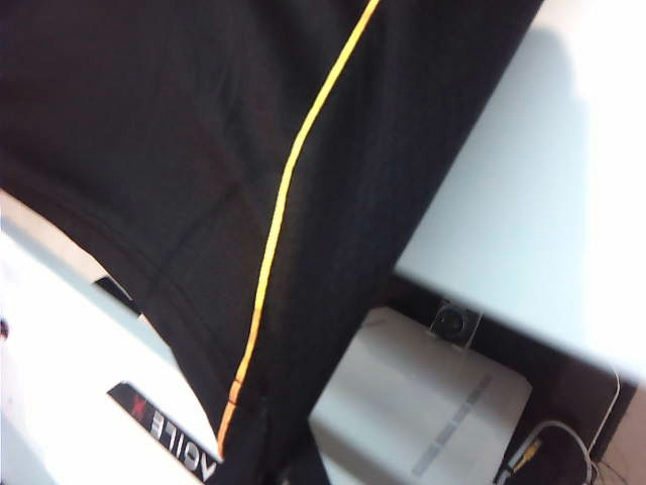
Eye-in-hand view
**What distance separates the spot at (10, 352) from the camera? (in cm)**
41.3cm

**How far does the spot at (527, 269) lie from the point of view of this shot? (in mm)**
161mm

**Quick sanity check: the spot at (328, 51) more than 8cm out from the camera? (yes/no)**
yes

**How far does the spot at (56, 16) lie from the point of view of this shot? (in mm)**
301mm

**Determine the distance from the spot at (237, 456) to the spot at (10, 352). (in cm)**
43.4cm

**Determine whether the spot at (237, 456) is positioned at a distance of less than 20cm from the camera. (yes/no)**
yes

